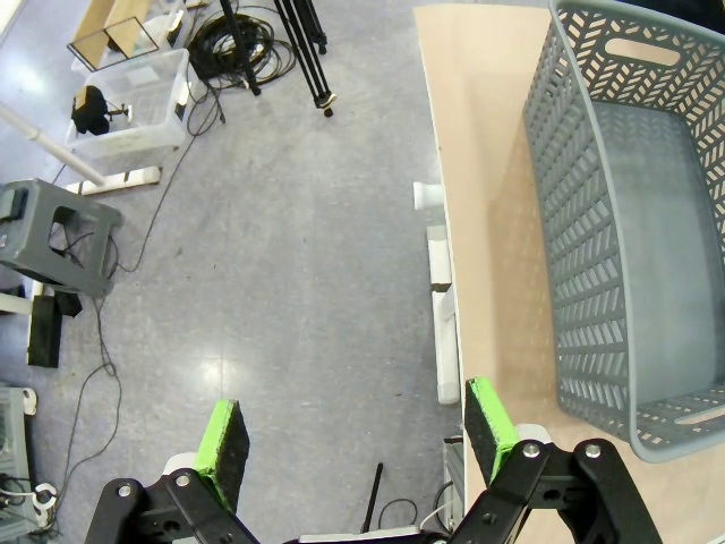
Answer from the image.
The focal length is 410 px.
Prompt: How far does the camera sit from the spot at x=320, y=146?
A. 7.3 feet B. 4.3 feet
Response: B. 4.3 feet

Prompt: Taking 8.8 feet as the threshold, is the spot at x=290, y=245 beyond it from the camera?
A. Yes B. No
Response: B. No

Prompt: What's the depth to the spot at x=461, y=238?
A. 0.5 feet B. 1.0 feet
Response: B. 1.0 feet

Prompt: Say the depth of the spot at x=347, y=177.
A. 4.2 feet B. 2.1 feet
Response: A. 4.2 feet

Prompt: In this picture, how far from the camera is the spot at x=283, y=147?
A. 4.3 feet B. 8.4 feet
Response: A. 4.3 feet

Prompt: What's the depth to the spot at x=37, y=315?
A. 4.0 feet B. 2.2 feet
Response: A. 4.0 feet

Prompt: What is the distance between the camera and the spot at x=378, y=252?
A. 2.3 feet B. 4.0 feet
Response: B. 4.0 feet

